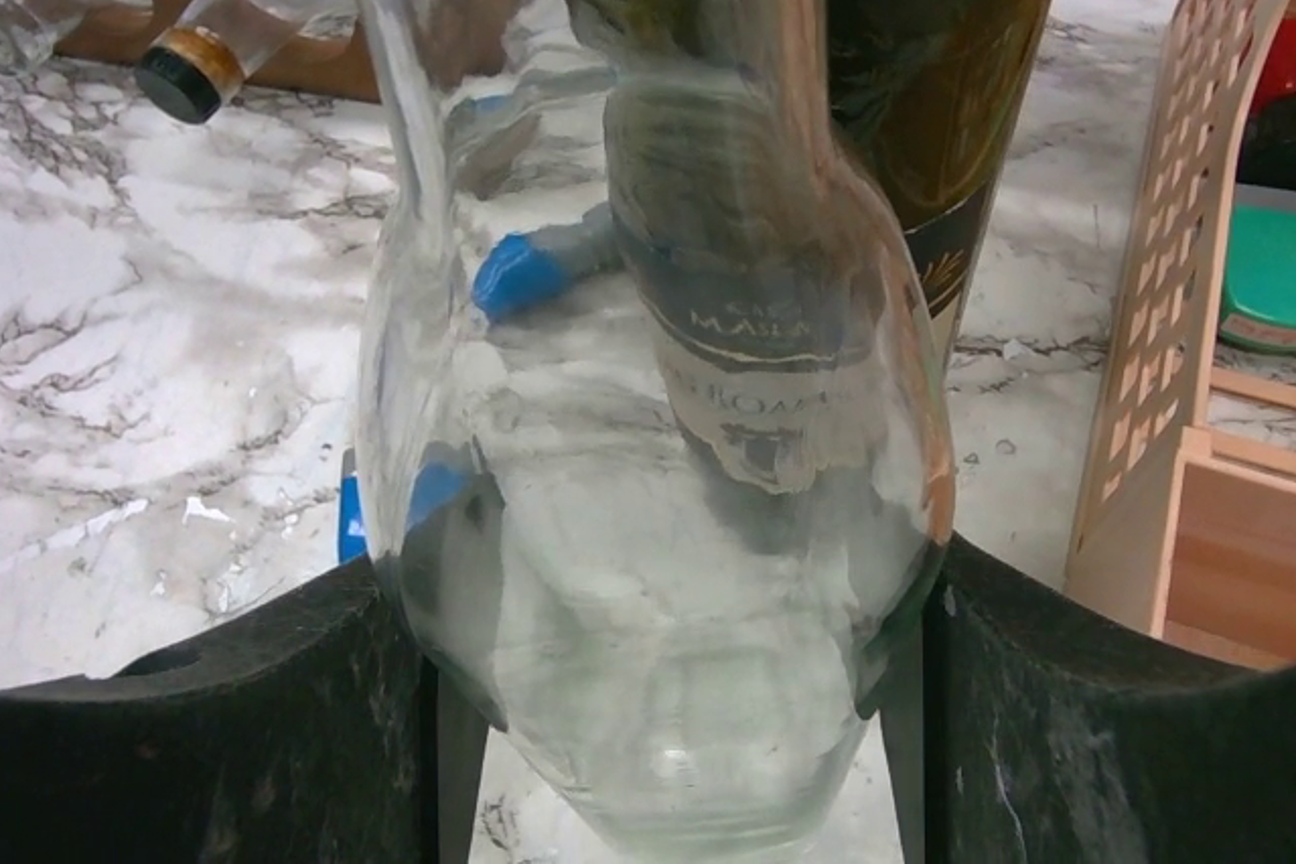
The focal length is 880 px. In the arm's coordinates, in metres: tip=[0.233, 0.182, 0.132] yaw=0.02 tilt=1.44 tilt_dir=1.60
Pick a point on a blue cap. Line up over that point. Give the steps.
Blue cap: at (518, 295)
Going straight down, the gripper lands at: (692, 494)
Offset right in the picture ≈ -0.007 m
Offset up in the picture ≈ -0.014 m (measured in the arm's xy plane; from this camera angle, the point appears above the landing spot)
Picture right, in the arm's axes = (cos(yaw), sin(yaw)) = (cos(0.02), sin(0.02)) = (1.000, 0.020)
Picture up, in the arm's axes = (-sin(yaw), cos(yaw)) = (-0.020, 1.000)
Move = offset right × picture right + offset up × picture up = -0.007 × (1.000, 0.020) + (-0.014) × (-0.020, 1.000) = (-0.007, -0.014) m
New position = tip + move = (0.233, 0.182) + (-0.007, -0.014) = (0.226, 0.168) m
Length of the move = √((-0.007)² + (-0.014)²) = 0.016 m
Already lined up (within 0.02 m)? 0.016 < 0.02, so yes
